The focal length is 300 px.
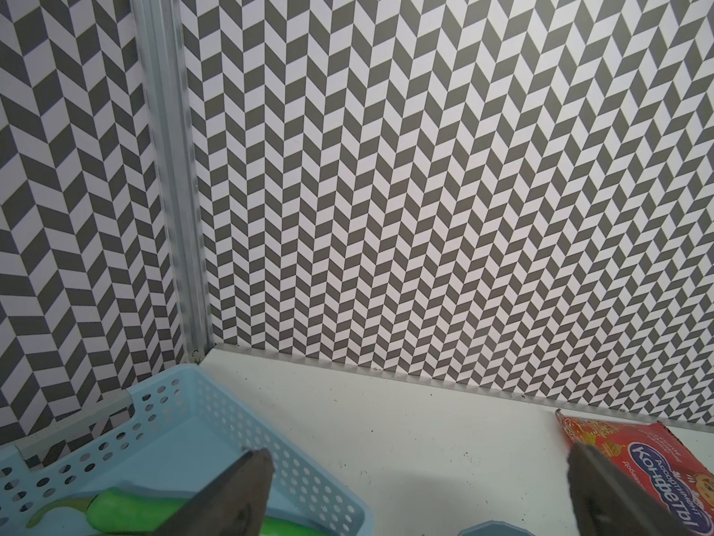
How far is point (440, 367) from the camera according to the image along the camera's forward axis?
0.56 meters

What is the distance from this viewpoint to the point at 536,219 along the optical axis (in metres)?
0.42

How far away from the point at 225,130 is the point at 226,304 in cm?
26.8

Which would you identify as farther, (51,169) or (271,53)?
(271,53)

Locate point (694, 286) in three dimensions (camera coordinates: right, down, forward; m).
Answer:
(0.553, 0.028, 0.430)

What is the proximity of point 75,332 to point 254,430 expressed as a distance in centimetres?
22.0

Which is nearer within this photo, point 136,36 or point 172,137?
point 136,36

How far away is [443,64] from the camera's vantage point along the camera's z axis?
36.0cm

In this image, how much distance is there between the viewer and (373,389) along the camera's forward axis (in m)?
0.52

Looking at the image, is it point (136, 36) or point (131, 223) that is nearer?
point (136, 36)

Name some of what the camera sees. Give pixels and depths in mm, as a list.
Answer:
- blue basket (166, 418): 404 mm

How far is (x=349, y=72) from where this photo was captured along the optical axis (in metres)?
0.38

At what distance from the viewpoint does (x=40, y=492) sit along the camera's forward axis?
1.041 feet

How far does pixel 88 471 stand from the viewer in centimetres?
35.3

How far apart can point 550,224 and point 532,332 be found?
7.41 inches

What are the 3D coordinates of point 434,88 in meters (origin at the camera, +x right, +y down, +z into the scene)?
(0.099, -0.208, 0.371)

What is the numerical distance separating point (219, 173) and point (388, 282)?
29.2cm

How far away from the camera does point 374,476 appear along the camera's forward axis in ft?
1.32
